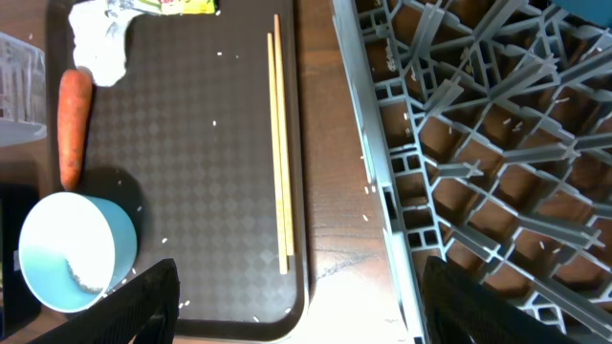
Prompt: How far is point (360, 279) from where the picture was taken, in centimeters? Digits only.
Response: 29.5

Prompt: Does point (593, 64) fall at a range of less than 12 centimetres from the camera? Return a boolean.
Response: false

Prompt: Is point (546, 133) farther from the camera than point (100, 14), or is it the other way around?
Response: point (100, 14)

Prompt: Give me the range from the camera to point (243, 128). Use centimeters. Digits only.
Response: 31.8

